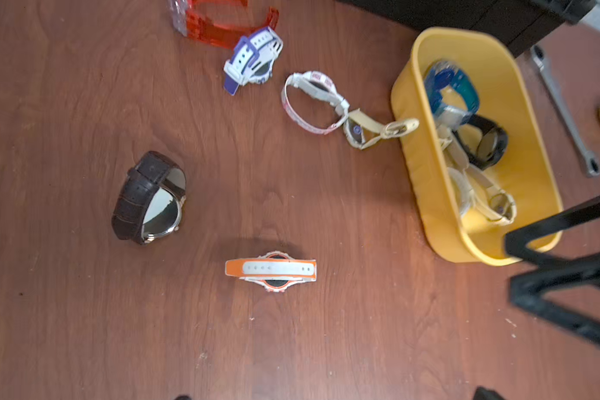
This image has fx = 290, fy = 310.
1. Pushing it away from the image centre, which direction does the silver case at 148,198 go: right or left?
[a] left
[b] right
[a] left
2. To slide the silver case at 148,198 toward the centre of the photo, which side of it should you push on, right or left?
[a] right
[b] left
[b] left
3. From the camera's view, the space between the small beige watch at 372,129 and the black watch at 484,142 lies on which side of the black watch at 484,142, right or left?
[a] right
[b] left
[b] left
